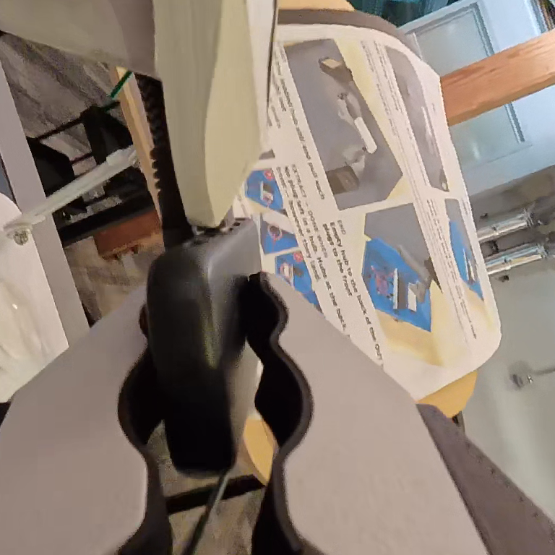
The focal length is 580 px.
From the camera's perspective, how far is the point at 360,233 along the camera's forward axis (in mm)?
431

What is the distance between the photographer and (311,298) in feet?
1.267

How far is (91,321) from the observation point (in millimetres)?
2427

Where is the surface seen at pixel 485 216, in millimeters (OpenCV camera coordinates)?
(1481, -409, 4531)

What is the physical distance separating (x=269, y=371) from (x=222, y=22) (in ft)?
0.197

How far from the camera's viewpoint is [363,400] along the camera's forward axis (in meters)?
0.095

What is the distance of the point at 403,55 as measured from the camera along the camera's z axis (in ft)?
1.788

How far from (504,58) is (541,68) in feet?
0.486

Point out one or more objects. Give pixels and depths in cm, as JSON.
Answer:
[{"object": "hub", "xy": [193, 327], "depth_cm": 9.4}]

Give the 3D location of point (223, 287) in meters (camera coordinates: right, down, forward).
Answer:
(-0.010, 0.002, 0.109)

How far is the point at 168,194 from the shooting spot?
0.445 feet

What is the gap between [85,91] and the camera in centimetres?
357.9

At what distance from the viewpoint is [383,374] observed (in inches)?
4.03
